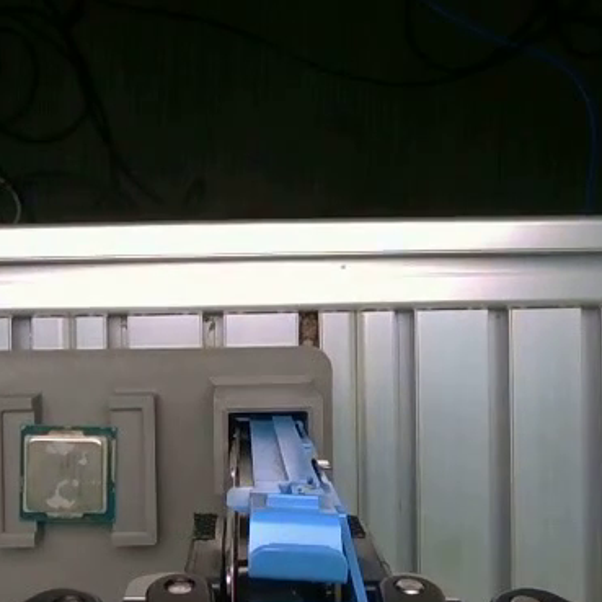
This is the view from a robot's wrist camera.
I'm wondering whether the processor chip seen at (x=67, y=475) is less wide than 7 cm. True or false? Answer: true
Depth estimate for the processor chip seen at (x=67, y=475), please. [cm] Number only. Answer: 24.8
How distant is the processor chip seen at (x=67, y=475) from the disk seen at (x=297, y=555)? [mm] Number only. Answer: 153
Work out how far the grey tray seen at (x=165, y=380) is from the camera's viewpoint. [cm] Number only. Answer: 26.1
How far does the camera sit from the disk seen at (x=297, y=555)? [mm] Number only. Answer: 119
